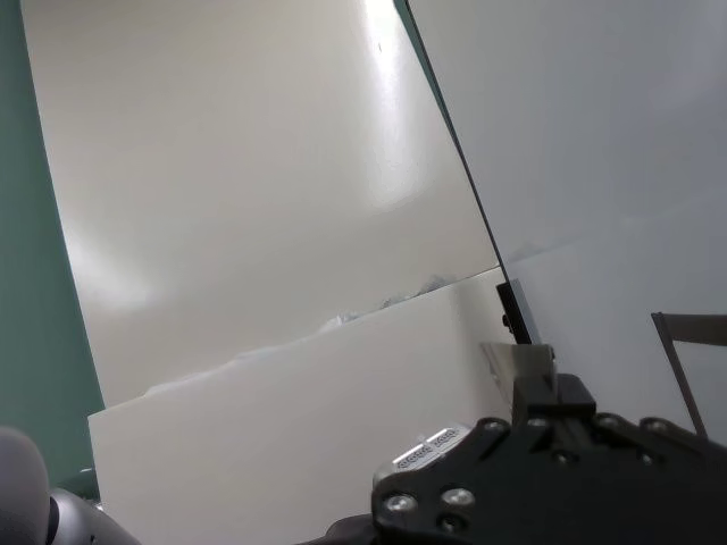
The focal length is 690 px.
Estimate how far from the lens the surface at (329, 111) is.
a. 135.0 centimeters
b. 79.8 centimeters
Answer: a
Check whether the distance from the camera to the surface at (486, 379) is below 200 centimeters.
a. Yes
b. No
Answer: a
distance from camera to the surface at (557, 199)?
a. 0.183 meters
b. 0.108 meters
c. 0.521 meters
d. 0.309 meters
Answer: c
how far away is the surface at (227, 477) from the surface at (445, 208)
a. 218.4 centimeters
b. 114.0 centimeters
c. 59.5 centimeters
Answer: c
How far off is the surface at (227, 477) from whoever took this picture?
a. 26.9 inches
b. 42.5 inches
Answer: b
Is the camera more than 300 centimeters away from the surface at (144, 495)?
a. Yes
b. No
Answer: b
